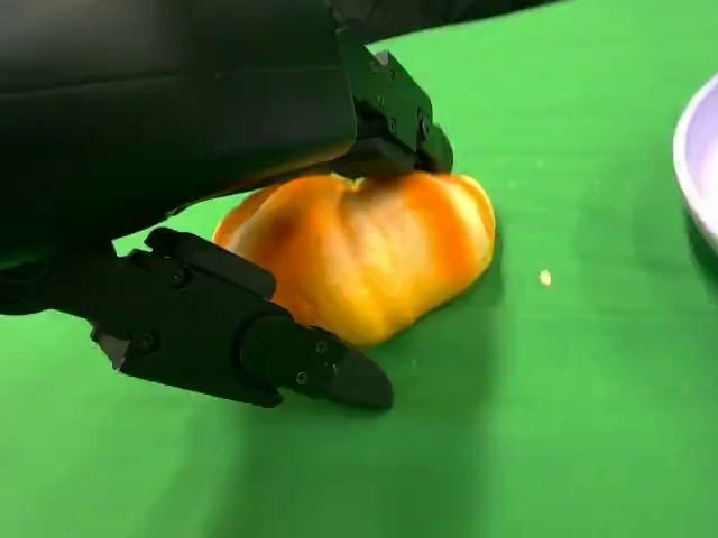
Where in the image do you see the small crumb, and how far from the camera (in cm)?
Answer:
<544, 277>, 15.0 cm
